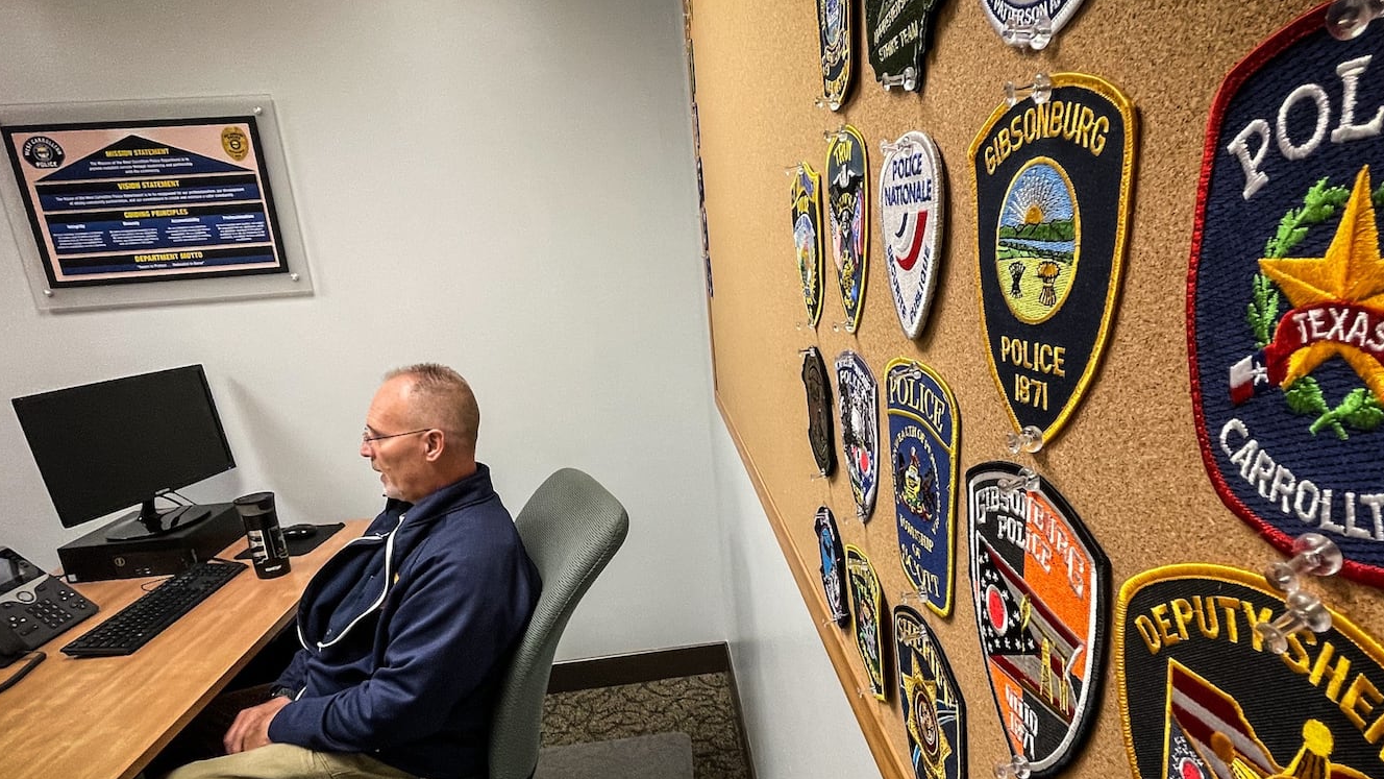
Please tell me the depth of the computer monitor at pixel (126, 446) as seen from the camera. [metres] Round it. 2.00 metres.
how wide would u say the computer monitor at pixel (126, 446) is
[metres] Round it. 0.42 metres.
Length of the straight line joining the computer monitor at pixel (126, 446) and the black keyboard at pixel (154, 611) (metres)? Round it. 0.44 metres.
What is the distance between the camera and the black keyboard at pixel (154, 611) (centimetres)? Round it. 179 centimetres.
